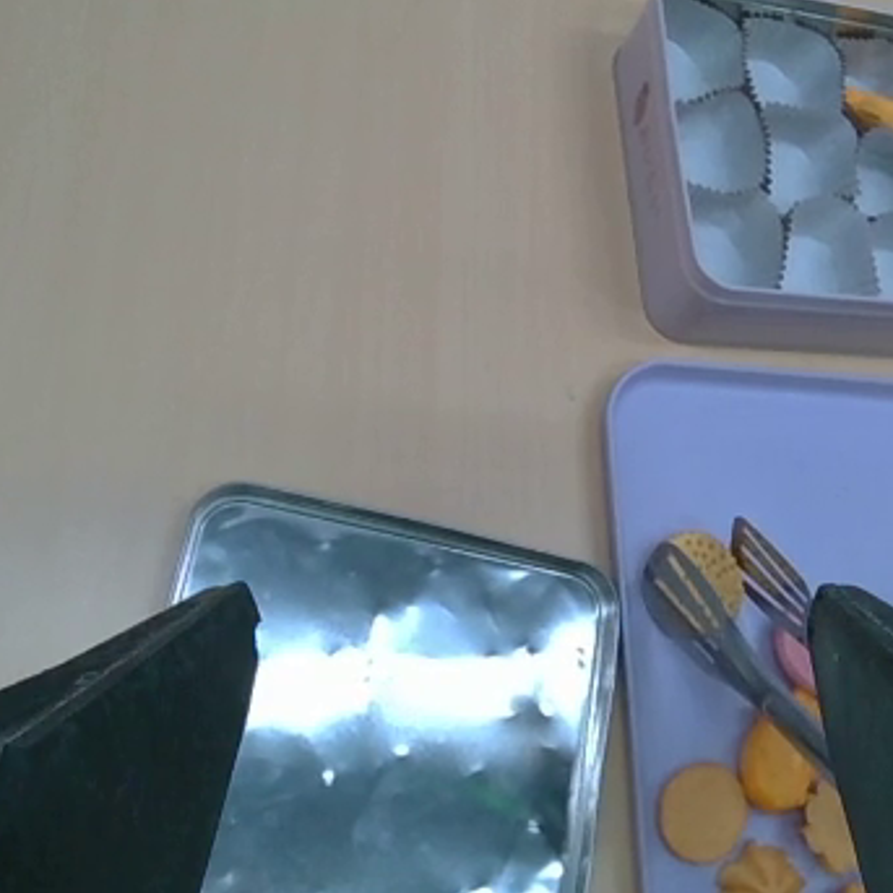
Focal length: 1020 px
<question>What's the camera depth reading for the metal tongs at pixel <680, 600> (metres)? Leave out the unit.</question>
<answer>0.463</answer>
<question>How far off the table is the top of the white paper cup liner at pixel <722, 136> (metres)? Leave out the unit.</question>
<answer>0.040</answer>
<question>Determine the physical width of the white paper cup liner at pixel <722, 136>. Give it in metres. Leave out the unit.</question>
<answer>0.044</answer>
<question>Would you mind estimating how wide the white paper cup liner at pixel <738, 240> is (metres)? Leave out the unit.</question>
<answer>0.045</answer>
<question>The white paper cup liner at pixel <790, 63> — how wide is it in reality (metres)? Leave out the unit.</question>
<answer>0.053</answer>
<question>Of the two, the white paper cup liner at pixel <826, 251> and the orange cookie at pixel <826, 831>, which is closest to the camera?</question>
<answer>orange cookie</answer>
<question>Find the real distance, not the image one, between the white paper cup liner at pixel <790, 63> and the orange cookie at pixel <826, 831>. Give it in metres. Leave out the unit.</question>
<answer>0.383</answer>
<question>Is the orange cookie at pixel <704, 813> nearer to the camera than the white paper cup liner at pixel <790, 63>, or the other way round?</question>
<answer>orange cookie</answer>
